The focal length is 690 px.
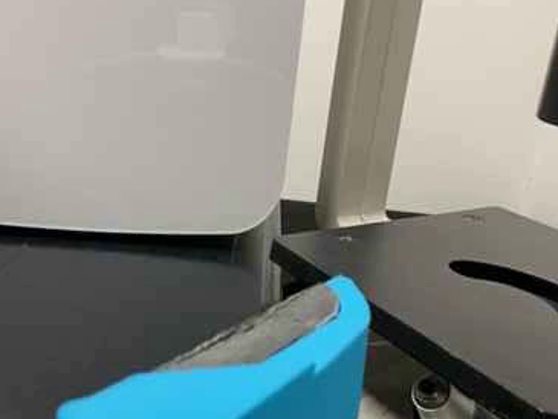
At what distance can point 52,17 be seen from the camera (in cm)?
35.4

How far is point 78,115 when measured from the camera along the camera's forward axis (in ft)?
1.228

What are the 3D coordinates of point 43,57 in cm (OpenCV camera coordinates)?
(-12.4, -8.0, 36.2)

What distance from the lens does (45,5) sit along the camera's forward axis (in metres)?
0.351

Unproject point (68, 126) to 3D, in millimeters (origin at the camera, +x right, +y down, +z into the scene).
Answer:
(-116, -46, 377)

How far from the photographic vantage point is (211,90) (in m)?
0.367

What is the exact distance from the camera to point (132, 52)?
360 millimetres

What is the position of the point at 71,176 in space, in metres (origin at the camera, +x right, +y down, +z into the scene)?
(-0.118, -0.019, 0.390)

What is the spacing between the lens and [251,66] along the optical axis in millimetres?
362

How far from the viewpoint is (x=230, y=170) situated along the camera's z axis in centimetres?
38.6

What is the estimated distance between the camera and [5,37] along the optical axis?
0.358m

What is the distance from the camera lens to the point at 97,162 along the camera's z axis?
1.266 ft
